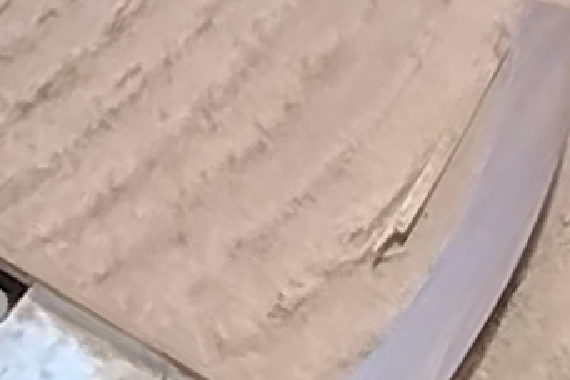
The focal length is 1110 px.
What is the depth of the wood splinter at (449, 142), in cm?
81.6
